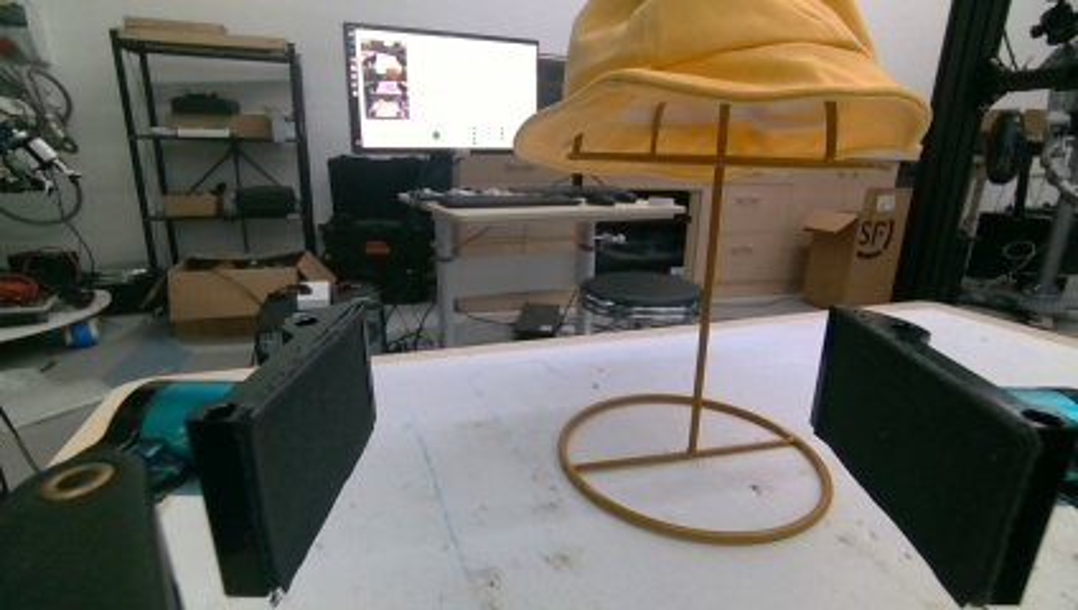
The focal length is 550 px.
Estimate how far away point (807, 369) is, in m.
0.48
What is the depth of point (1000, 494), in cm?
6.1
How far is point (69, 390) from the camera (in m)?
1.85
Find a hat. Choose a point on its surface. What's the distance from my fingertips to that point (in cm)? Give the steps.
Where the fingertips would meet: at (589, 336), depth ≈ 11.2 cm
Hat: at (672, 57), depth ≈ 22.4 cm
Forward = object depth − fingertip depth = 22.4 − 11.2 = 11.2 cm
Right of the fingertips ≈ 4.5 cm
Down from the fingertips ≈ -10.7 cm
Distance = √(forward² + right² + down²) = √(11.2² + 4.5² + (-10.7)²) = 16.1 cm
